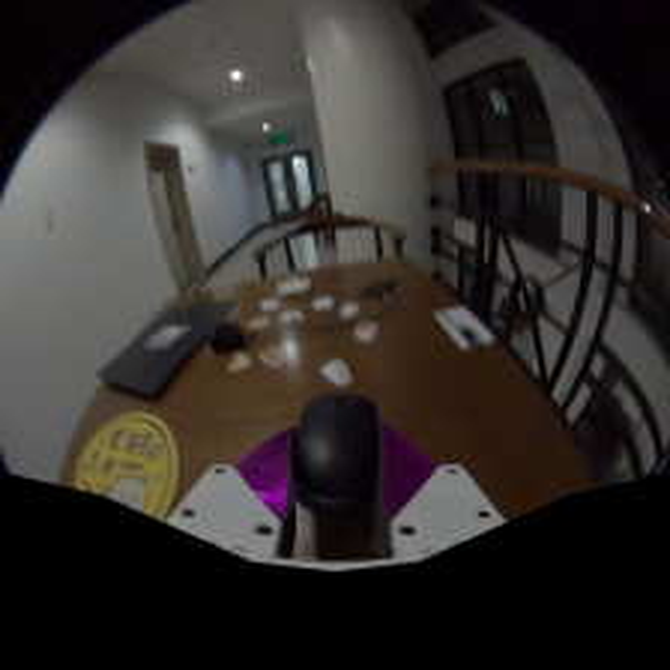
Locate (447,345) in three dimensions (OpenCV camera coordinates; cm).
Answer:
(15.4, 1.6, 33.8)

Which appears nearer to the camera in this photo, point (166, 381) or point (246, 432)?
point (246, 432)

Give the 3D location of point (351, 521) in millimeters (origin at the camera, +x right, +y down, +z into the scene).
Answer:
(13, 148, 166)

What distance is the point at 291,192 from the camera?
556.5 cm

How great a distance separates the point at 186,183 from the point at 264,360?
357.8 centimetres

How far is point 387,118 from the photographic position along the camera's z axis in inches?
40.39

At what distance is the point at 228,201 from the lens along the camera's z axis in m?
4.117

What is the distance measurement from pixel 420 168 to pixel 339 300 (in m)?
1.202

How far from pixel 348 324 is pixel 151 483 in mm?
363

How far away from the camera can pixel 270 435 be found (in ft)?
0.829

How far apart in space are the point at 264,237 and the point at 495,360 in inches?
211.68

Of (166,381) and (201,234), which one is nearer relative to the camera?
(166,381)

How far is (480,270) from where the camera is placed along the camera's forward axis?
1010 mm

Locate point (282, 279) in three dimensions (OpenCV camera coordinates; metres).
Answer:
(-0.133, -0.137, 0.642)

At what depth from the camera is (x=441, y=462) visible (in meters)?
0.199

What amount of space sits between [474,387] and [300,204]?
21.038 feet

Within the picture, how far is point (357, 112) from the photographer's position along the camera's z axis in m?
1.043

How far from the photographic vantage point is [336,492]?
0.121 metres

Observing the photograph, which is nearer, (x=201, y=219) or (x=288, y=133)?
(x=201, y=219)

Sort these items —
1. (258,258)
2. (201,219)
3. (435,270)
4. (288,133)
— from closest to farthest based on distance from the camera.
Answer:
(258,258) → (435,270) → (201,219) → (288,133)

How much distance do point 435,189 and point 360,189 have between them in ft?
1.451

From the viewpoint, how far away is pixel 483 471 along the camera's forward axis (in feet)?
0.588

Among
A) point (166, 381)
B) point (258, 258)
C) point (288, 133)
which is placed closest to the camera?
point (166, 381)
